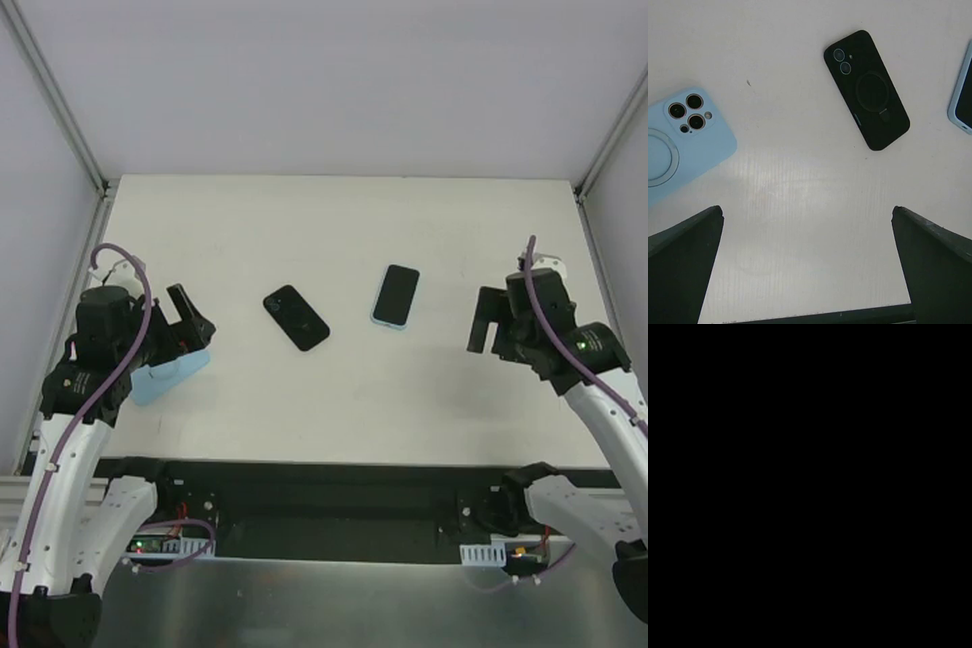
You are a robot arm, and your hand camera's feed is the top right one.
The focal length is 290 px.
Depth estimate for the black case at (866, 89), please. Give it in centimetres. 36.8 cm
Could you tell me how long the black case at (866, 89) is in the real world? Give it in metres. 0.146 m
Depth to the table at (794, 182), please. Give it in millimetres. 340 mm
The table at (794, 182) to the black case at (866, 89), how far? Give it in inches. 6.1 in
